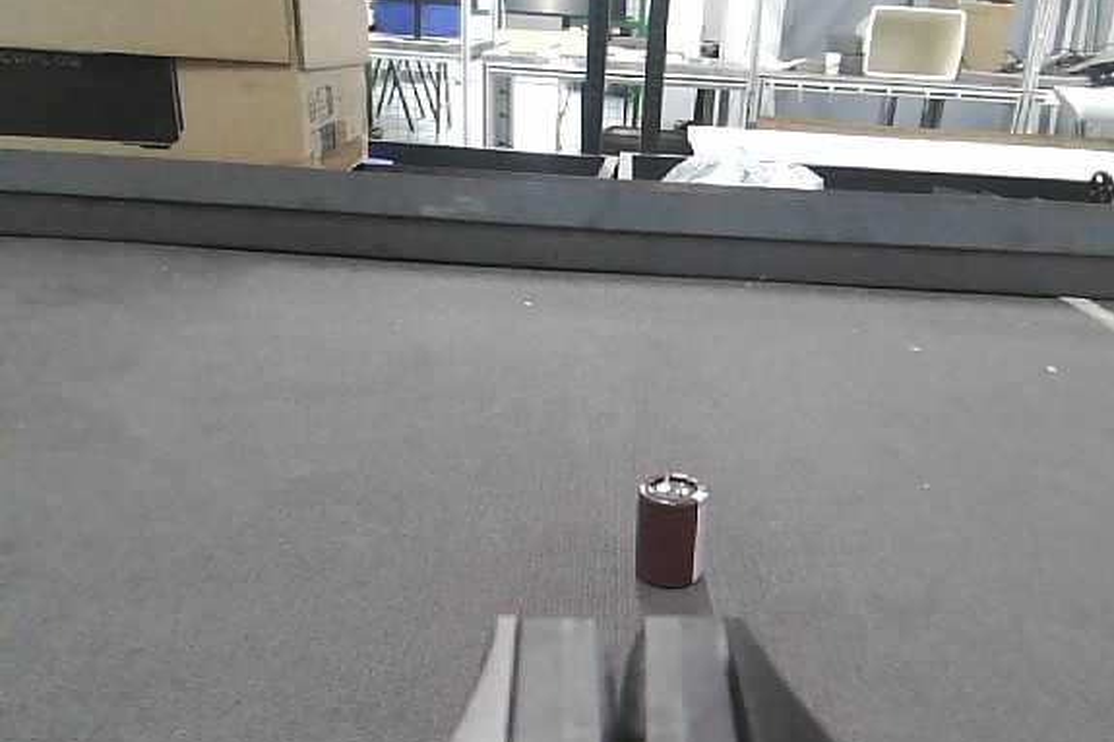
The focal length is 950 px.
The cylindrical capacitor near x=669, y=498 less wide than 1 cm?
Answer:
No.
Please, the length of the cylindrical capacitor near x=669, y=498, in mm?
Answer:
50 mm, roughly.
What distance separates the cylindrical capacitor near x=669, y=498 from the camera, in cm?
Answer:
Looks like 39.7 cm.
